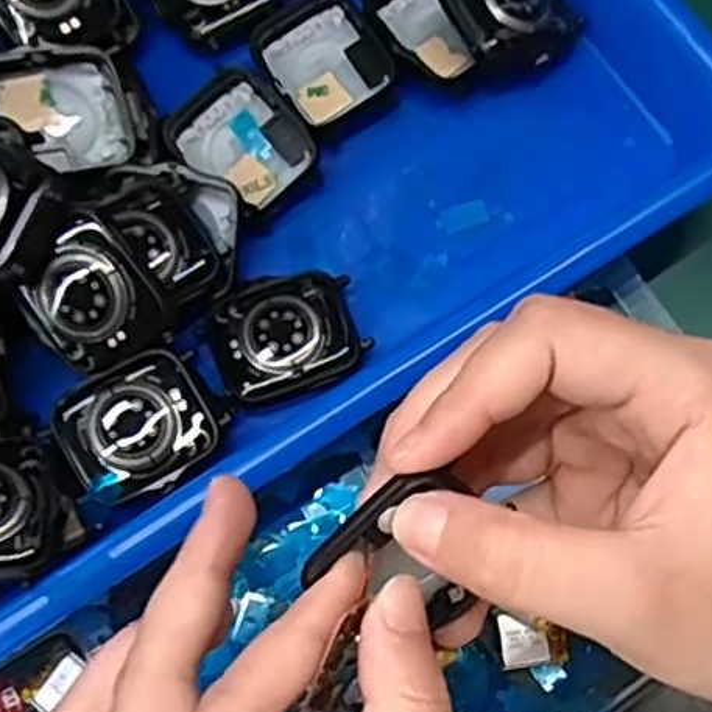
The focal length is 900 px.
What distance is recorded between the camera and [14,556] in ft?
0.789

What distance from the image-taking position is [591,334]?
0.183 m

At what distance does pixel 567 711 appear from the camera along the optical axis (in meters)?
0.244

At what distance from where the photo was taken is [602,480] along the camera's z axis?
0.218m

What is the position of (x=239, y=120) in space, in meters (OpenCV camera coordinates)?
(-0.035, -0.072, 0.310)

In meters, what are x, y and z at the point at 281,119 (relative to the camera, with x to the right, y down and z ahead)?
(-0.022, -0.072, 0.307)

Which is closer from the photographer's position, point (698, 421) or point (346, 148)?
point (698, 421)

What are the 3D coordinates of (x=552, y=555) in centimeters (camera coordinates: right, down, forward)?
(3.9, 3.9, 17.2)

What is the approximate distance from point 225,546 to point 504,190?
0.531 ft

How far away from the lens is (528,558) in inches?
6.71

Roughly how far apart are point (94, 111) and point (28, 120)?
0.76 inches

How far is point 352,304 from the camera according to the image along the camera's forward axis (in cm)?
29.0

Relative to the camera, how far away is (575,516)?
8.76 inches

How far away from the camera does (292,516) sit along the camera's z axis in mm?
277

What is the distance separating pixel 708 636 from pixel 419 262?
15.8cm

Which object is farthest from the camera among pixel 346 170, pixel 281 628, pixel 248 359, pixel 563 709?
pixel 346 170

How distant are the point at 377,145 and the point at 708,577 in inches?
7.26

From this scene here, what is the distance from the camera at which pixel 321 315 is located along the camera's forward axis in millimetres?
280

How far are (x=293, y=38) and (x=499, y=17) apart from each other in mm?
67

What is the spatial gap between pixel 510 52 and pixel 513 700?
0.669 ft

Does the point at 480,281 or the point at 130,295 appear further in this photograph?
the point at 480,281

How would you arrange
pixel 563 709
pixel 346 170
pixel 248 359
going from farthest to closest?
pixel 346 170, pixel 248 359, pixel 563 709

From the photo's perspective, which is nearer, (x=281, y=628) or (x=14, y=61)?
(x=281, y=628)
